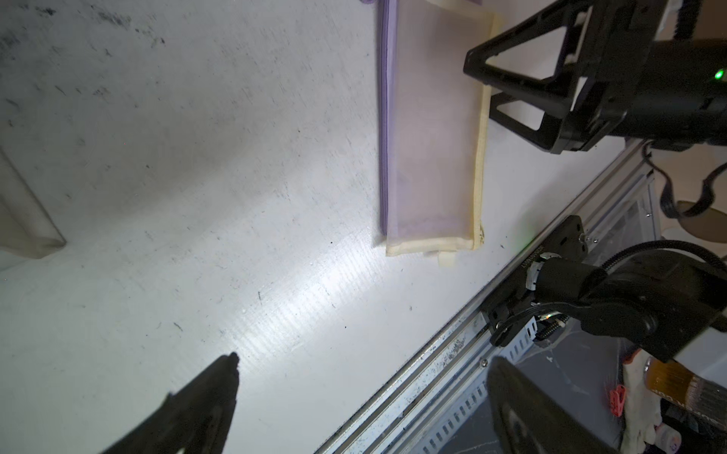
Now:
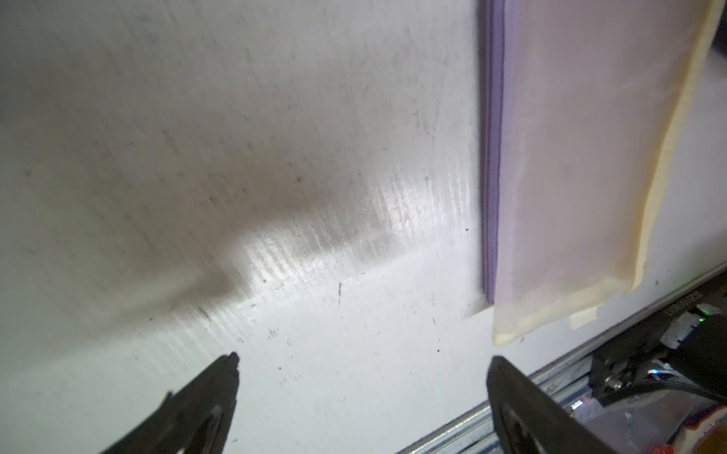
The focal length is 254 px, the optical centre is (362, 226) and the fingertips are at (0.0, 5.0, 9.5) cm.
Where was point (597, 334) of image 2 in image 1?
[476, 293]
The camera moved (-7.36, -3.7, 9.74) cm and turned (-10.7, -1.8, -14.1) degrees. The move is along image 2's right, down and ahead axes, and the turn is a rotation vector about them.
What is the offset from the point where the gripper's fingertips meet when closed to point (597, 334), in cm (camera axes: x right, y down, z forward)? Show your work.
In image 1: (476, 293)
Lens distortion: small
Without the rotation = (476, 293) rotated by (10.7, 1.8, 14.1) degrees = (467, 271)
Shift in x = 467 − 597 = -130 px
Pixels from centre = 467 − 362 = 105 px
Depth = (focal length × move right − pixels from centre × move ahead) / shift = (254 × (-7.36) − 105 × 9.74) / (-130) = (-1869.44 − 1022.7) / (-130) = -2892.14 / (-130) = 22.2 cm
Right of the camera ≈ 20.6 cm
Down from the camera ≈ 8.9 cm
Offset = (right, down, depth) − fingertips = (20.6, 8.9, 22.2) − (0.0, 5.0, 9.5) = (20.6, 3.9, 12.7) cm
Between the fingers? no
